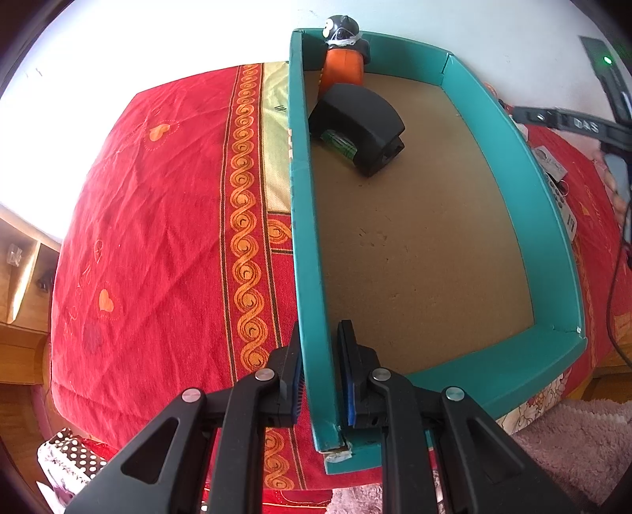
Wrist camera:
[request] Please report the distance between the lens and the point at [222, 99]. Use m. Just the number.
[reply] 0.180
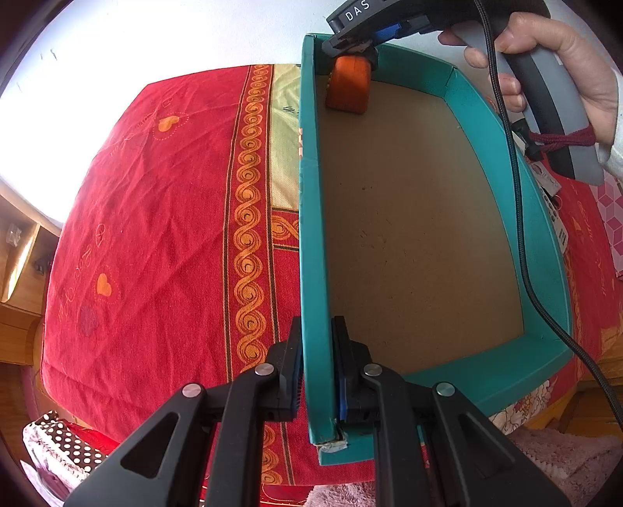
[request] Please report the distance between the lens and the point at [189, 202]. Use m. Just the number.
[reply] 0.145
